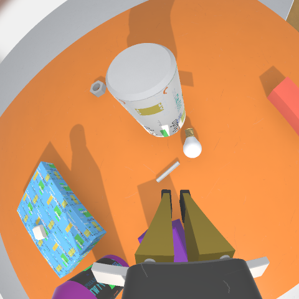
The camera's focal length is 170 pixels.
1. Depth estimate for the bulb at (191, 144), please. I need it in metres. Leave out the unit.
0.204
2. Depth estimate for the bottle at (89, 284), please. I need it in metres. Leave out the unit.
0.139
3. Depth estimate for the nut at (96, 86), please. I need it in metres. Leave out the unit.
0.289
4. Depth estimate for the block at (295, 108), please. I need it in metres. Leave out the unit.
0.169
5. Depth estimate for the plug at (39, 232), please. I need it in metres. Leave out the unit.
0.225
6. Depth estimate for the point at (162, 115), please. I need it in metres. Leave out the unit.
0.166
